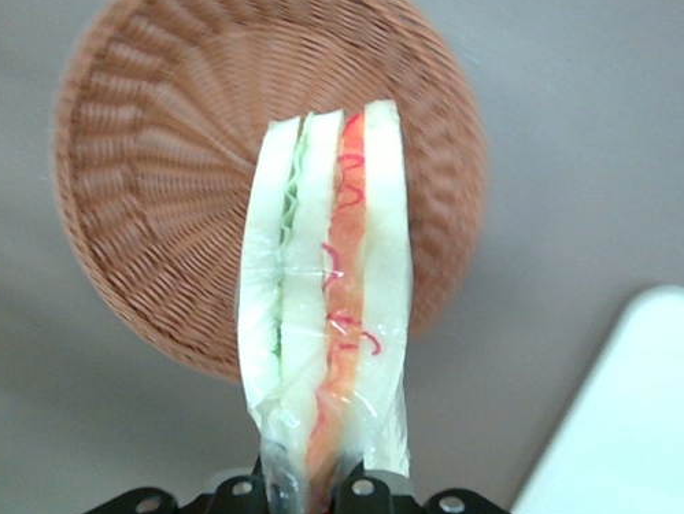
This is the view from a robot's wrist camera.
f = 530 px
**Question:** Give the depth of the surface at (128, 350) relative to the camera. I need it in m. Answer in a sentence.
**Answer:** The z-distance from the camera to the surface at (128, 350) is 0.460 m.

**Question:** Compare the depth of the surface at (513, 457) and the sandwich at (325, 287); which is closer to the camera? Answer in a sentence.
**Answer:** Of the surface at (513, 457) and the sandwich at (325, 287), the shallower in depth is the sandwich at (325, 287).

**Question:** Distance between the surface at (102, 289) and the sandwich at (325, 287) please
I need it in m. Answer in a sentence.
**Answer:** From the surface at (102, 289) to the sandwich at (325, 287) it is 0.300 m.

